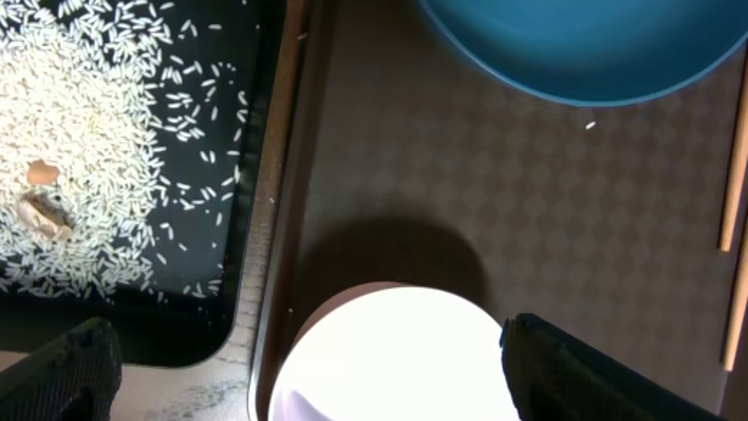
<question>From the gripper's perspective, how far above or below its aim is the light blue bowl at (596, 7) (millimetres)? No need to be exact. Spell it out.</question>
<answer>Up: forty-four millimetres</answer>
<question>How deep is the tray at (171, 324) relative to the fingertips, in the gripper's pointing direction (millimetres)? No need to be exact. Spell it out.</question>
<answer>One hundred eight millimetres</answer>
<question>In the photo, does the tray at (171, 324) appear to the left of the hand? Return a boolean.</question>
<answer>True</answer>
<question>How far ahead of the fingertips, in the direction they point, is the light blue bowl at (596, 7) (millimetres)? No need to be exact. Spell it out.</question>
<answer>One hundred ninety-six millimetres</answer>
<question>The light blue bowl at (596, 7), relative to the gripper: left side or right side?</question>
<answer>Right</answer>
